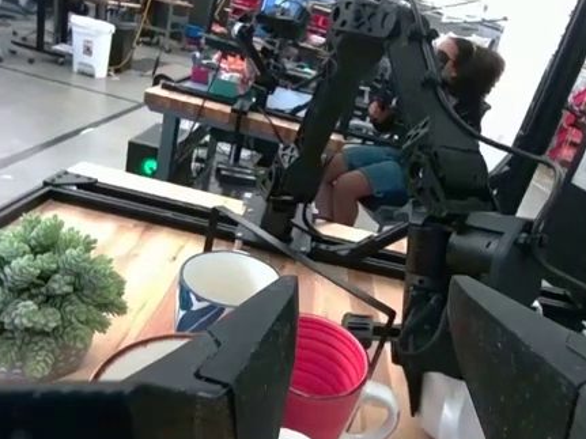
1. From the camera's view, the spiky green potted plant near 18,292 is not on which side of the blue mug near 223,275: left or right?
right
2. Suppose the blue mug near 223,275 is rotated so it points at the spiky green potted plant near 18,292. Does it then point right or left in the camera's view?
left
